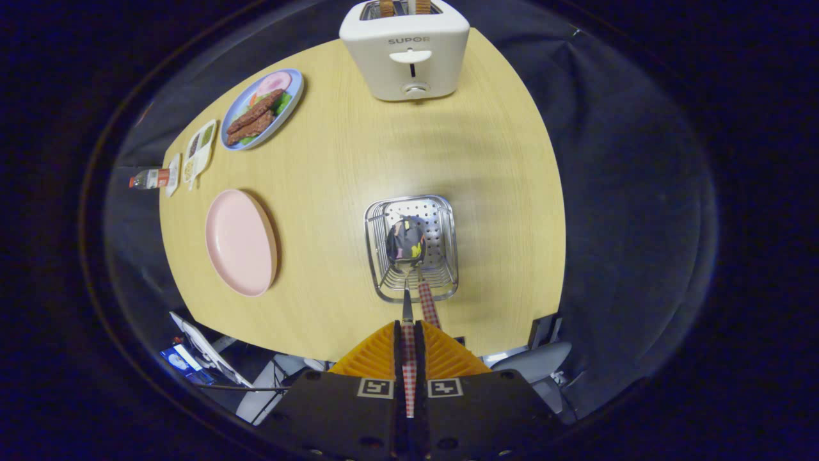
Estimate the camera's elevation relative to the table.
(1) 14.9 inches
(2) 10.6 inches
2
